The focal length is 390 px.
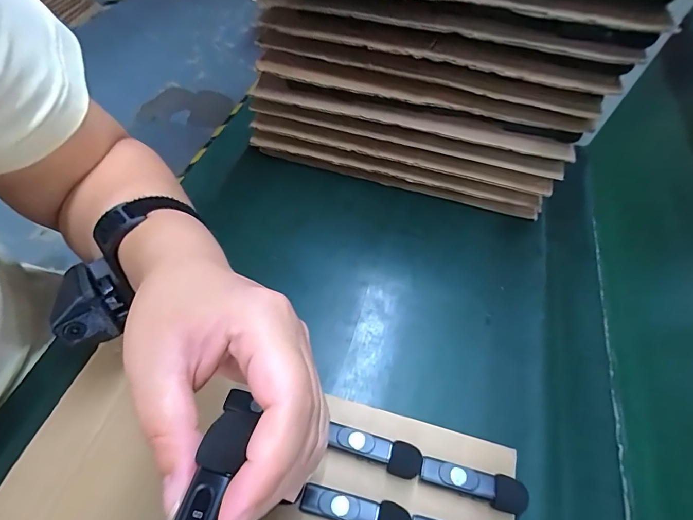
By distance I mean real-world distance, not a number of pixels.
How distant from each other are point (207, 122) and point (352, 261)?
148.9 cm

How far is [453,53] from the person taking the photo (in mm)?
300

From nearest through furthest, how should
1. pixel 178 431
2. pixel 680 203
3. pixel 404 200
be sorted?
pixel 178 431 → pixel 404 200 → pixel 680 203

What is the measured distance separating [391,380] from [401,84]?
24.3 centimetres

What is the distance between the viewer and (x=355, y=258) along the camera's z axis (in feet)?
1.193

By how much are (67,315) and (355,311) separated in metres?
0.192

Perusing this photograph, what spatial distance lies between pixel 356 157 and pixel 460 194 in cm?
10.9

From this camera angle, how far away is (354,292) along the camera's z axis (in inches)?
13.29

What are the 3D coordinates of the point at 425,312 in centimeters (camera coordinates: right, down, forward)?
(6.7, 4.4, 32.6)

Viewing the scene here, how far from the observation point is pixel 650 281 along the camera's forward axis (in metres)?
1.083

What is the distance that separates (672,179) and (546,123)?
95.7 cm

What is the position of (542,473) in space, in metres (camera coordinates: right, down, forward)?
(0.129, 0.140, 0.250)

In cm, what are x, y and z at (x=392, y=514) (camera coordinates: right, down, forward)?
(2.7, 14.7, 22.3)

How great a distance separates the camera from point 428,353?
0.983ft

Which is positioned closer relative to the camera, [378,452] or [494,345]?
[378,452]

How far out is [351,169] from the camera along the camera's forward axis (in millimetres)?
399

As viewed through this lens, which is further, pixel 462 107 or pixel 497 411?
pixel 462 107

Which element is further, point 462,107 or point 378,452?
point 462,107

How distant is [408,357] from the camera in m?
0.297

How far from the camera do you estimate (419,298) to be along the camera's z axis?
33.4cm

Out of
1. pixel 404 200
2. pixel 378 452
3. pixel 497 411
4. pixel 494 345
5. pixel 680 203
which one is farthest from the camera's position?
pixel 680 203

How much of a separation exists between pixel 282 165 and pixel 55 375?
10.43 inches

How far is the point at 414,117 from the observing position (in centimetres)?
34.7
